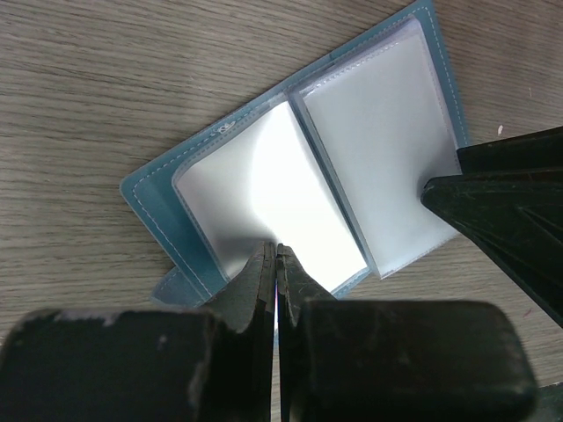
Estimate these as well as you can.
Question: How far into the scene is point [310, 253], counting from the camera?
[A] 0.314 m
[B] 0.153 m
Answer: B

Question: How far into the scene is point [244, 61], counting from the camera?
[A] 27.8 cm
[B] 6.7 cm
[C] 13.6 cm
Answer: C

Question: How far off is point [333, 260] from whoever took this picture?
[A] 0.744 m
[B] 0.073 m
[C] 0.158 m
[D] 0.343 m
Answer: C

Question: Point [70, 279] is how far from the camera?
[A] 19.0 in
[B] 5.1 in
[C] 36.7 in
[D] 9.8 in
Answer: B

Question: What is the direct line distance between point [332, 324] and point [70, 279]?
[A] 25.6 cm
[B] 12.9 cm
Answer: B

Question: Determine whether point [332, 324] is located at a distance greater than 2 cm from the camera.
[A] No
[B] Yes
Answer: B

